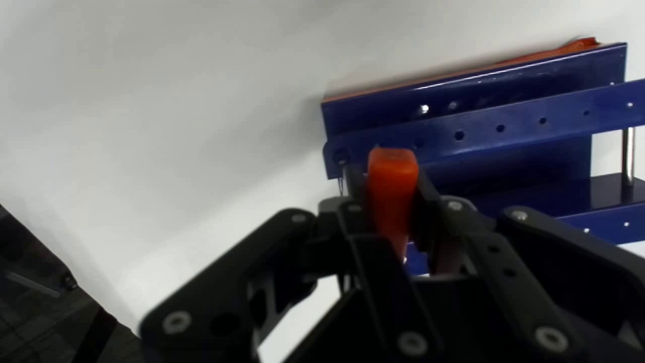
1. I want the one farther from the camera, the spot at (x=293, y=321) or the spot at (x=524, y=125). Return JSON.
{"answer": "spot at (x=293, y=321)"}
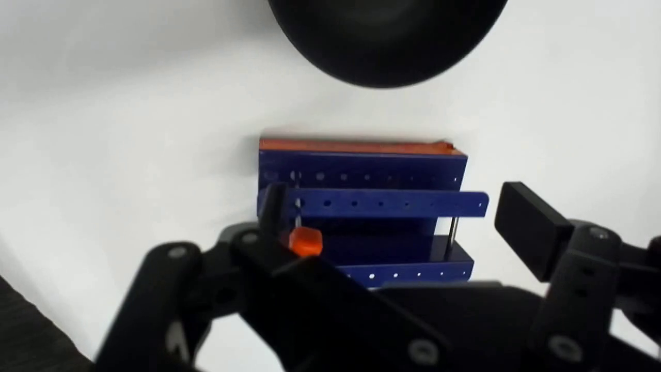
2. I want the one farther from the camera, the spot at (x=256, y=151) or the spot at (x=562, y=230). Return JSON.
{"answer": "spot at (x=256, y=151)"}
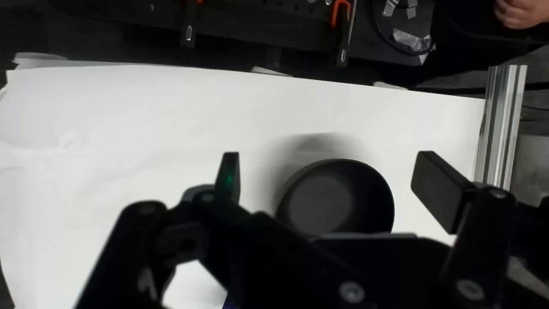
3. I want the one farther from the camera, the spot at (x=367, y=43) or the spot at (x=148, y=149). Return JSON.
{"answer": "spot at (x=367, y=43)"}
